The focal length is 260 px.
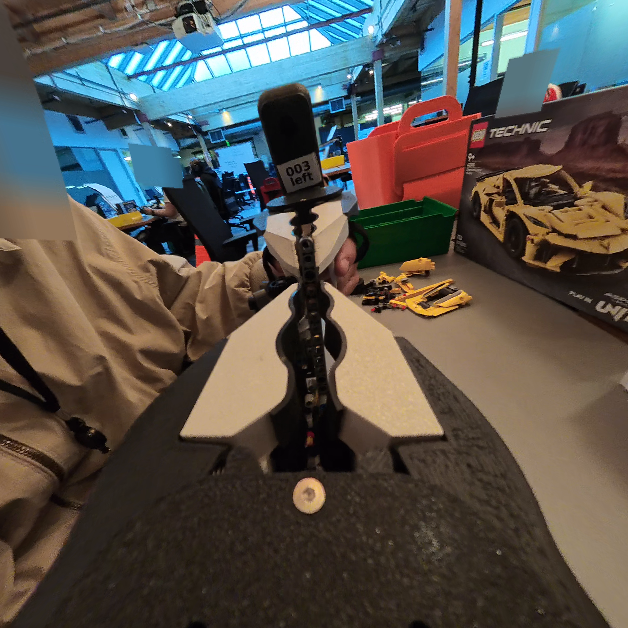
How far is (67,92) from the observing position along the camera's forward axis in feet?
14.617

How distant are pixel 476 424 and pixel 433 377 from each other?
1.6 cm

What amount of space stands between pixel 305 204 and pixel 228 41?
681.3cm

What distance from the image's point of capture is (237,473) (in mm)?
56

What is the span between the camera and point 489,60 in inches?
187.86

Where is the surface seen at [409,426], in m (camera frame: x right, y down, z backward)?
(0.024, 0.028, -0.066)

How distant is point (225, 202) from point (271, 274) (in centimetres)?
417.6

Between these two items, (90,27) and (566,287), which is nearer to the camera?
(566,287)

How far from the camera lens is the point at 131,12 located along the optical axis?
3470mm

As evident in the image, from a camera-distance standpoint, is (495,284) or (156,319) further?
(495,284)

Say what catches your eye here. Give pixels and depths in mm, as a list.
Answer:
- yellow car [550,210]: 388 mm
- green bin [404,234]: 610 mm
- red bag [414,163]: 725 mm

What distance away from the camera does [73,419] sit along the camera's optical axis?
285 mm

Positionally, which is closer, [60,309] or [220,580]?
[220,580]

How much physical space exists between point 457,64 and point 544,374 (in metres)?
5.683

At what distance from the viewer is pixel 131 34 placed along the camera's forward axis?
144.57 inches

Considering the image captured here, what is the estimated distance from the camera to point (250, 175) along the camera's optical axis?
3.200 metres

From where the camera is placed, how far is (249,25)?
15.783 feet

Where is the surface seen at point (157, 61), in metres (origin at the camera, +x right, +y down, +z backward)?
(-2.944, -4.744, -4.946)
